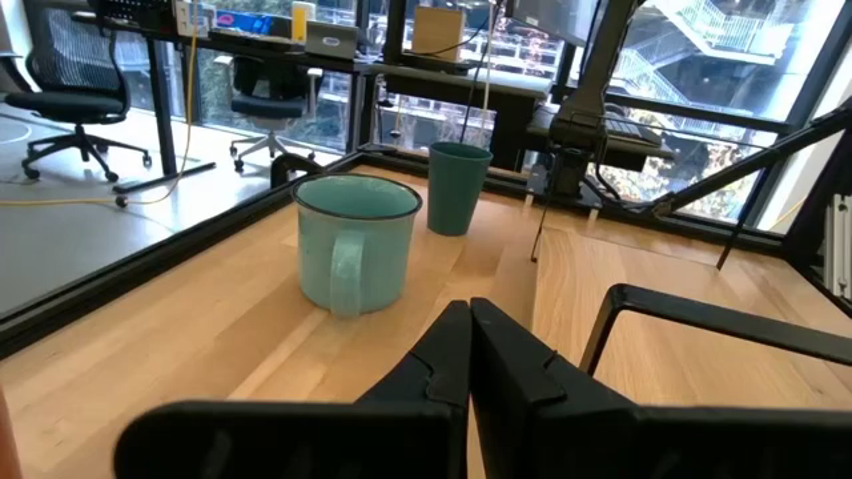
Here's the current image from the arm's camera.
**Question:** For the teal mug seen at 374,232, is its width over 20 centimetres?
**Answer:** Nope.

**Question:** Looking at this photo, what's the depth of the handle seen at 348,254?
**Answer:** 32.6 centimetres.

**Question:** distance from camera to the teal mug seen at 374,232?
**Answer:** 34.0 centimetres.

